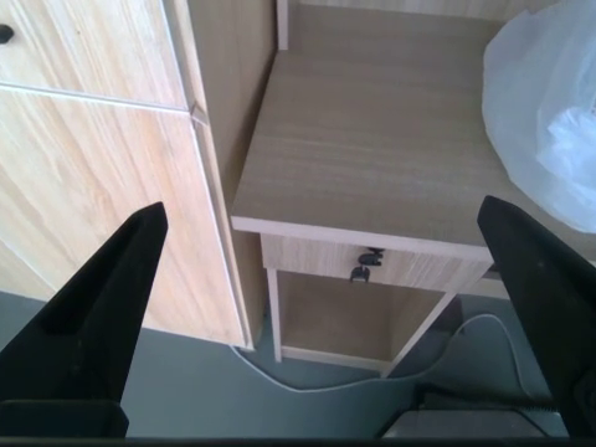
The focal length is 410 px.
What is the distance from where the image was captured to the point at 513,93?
48.9 centimetres

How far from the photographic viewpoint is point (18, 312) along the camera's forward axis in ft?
3.710

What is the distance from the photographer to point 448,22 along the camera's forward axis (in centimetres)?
71.6

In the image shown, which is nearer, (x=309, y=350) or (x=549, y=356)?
(x=549, y=356)

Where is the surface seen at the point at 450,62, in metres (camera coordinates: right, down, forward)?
(0.233, -0.248, 0.650)

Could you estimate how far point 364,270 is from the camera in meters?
0.509

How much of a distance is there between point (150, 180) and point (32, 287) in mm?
684

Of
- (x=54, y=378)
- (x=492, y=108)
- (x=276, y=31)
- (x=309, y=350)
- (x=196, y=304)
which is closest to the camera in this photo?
(x=54, y=378)

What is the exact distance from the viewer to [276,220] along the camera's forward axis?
0.463 m

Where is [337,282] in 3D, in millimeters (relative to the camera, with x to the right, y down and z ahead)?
(97, 154, 1066)

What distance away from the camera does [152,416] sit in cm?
98.8

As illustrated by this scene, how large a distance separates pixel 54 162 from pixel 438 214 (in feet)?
1.555

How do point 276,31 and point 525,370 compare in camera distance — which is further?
point 525,370

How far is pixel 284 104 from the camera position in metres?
0.577

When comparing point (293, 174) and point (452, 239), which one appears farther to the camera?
point (293, 174)

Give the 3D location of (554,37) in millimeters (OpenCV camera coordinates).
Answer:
(284, -206, 472)

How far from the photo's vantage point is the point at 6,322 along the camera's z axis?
43.81 inches

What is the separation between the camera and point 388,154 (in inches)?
20.87

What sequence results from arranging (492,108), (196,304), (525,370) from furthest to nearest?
(525,370), (196,304), (492,108)

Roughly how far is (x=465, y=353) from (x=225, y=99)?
37.70 inches

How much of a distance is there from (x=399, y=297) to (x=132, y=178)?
0.667 m

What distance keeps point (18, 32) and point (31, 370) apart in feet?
1.326

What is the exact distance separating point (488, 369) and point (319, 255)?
796 millimetres
